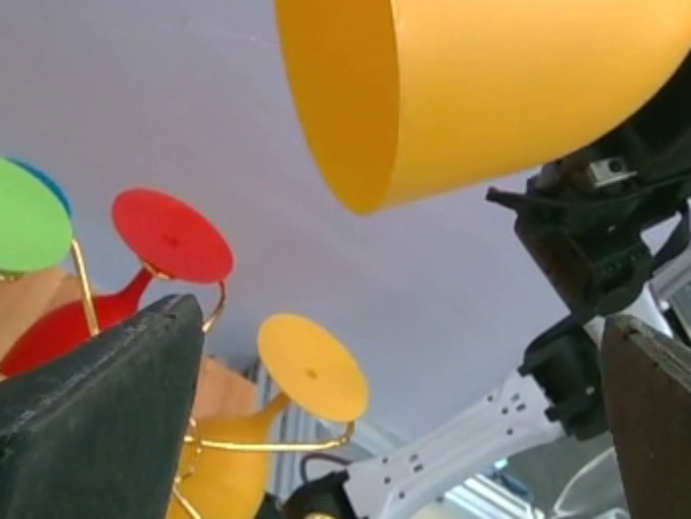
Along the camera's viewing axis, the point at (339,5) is 0.172 meters out.
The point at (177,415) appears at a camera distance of 0.138 meters.
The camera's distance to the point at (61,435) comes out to 0.093 meters.
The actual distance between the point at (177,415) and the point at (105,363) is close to 0.033 meters.
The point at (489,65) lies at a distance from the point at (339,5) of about 0.042 meters.
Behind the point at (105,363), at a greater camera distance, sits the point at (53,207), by 0.285 meters.
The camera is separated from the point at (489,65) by 0.149 meters.
